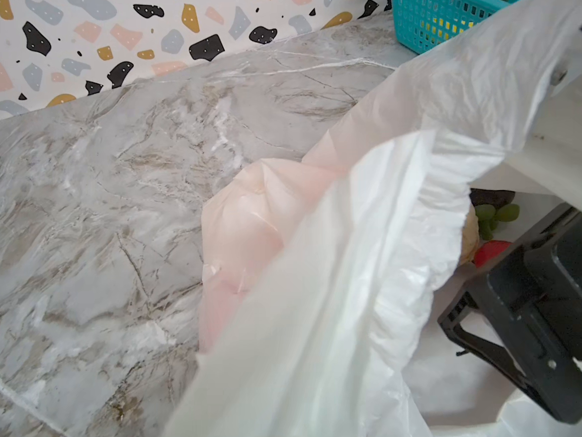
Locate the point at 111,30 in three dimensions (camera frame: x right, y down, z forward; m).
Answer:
(-0.278, -0.269, 0.496)

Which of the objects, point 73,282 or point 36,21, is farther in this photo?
point 36,21

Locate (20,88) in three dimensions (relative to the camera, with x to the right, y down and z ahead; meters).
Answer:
(-0.431, -0.193, 0.500)

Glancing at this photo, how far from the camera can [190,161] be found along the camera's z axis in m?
0.406

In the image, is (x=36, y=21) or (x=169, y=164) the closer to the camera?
(x=169, y=164)

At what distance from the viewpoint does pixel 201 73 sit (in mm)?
522

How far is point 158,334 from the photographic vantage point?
281 millimetres

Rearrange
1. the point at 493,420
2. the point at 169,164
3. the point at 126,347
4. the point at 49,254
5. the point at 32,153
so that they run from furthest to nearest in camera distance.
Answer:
the point at 32,153 → the point at 169,164 → the point at 49,254 → the point at 126,347 → the point at 493,420

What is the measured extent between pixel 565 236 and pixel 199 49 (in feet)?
1.867

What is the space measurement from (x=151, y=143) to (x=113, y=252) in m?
0.160

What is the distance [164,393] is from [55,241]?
0.213 metres

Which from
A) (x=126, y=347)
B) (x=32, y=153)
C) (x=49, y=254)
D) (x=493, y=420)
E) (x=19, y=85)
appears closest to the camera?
(x=493, y=420)

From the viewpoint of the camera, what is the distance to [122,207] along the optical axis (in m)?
0.369

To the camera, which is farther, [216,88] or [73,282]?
[216,88]

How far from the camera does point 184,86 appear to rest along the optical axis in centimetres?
50.5

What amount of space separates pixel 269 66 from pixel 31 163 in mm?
360

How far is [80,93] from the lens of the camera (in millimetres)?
537

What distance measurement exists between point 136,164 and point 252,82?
0.674 feet

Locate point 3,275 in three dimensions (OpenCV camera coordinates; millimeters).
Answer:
(-302, 55, 325)

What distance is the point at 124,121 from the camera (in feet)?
1.530

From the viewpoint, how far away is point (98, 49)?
1.658ft

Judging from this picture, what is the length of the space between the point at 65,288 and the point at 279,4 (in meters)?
0.508

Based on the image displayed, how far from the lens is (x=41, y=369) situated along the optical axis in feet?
0.878
